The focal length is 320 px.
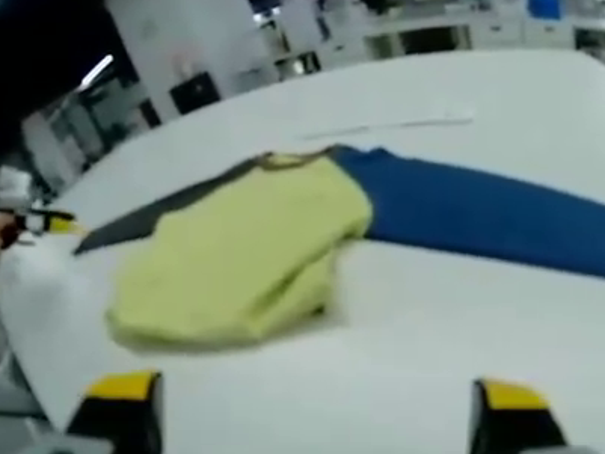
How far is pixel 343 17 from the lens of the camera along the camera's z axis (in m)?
2.020

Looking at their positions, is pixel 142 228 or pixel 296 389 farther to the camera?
pixel 142 228

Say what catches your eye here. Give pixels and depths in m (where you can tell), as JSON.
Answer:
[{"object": "long black strip", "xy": [154, 219]}, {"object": "long blue strip", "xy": [524, 227], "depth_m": 0.227}, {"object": "white table", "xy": [418, 340], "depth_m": 0.195}, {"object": "crumpled yellow garment", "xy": [245, 242], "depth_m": 0.341}, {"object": "thin pale strip", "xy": [396, 124], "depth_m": 0.463}]

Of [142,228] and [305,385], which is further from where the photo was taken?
[142,228]

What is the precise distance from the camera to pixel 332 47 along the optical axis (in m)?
2.097

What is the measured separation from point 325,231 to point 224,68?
274.5 centimetres

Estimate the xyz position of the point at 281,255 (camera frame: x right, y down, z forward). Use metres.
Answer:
(-0.020, 0.027, 0.300)

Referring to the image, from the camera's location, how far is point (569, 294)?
0.541 ft

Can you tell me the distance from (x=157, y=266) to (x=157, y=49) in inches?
118.40

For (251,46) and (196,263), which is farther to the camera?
(251,46)

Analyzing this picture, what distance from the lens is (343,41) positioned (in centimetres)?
204.5

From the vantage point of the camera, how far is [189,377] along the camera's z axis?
0.761 feet

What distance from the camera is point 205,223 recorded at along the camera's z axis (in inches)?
15.97

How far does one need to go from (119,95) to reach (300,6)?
3.549m

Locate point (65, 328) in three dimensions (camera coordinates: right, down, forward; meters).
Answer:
(-0.350, 0.147, 0.352)

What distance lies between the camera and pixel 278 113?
72.9cm

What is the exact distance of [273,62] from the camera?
262.9cm

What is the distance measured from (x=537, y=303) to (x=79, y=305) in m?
0.555
